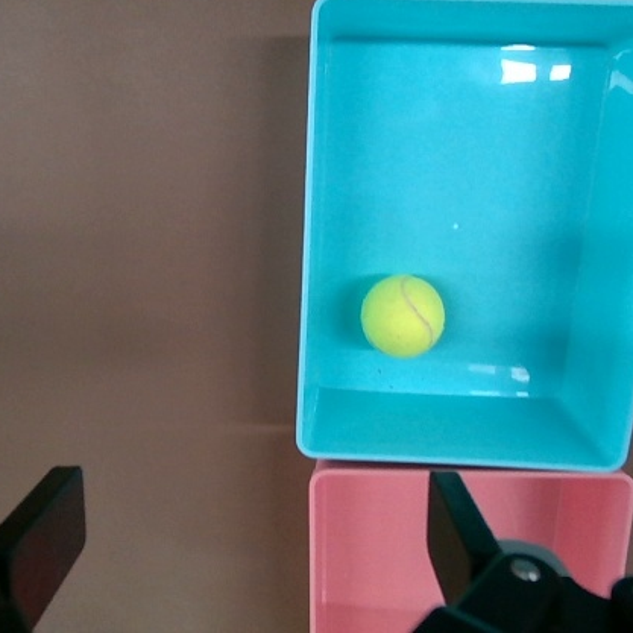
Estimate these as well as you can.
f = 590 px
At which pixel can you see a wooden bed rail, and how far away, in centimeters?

I can't see the wooden bed rail here.

Check the distance from my fingertips to the tennis ball.

29.5 cm in a straight line.

